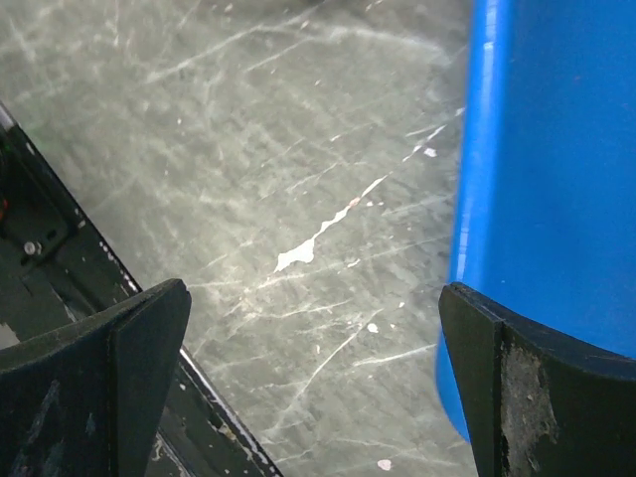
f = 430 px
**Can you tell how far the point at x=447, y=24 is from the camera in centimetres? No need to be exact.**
32

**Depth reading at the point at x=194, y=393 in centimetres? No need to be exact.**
36

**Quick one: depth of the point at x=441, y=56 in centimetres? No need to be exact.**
32

